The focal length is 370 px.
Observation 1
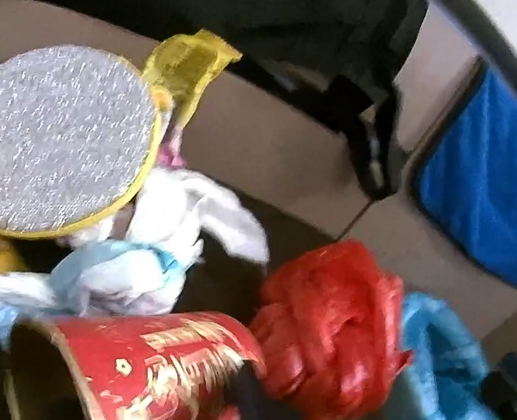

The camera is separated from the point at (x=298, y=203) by 14 inches.
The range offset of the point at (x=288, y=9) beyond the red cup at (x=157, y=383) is 6 inches.
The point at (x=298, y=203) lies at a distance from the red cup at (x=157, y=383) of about 11 inches.
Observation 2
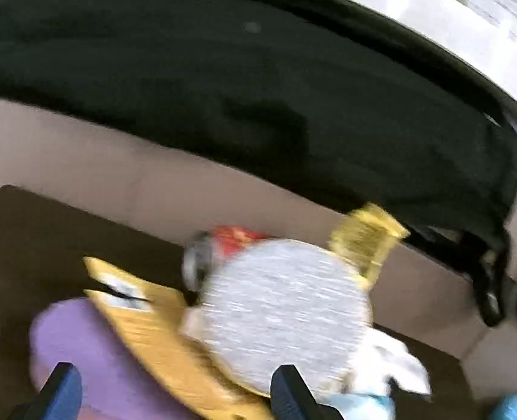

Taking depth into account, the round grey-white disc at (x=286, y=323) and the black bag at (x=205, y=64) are 9 inches apart.
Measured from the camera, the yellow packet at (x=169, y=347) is 8 inches away.
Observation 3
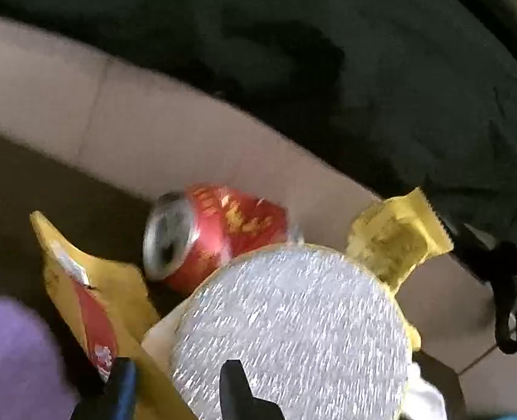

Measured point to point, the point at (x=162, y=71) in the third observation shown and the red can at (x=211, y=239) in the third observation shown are 5 inches apart.
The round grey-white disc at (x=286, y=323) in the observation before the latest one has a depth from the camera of 8 inches.
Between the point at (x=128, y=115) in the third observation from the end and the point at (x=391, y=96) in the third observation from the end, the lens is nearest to the point at (x=128, y=115) in the third observation from the end.
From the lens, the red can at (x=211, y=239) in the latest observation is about 8 inches away.
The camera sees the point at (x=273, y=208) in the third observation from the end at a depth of 14 inches.
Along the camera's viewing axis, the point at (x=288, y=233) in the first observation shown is 13 inches out.
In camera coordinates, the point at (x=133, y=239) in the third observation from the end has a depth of 6 inches.
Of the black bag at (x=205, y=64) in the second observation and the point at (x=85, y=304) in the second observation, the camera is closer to the point at (x=85, y=304) in the second observation.
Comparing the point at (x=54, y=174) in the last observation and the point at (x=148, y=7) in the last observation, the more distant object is the point at (x=54, y=174) in the last observation.
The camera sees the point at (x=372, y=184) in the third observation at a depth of 10 inches.
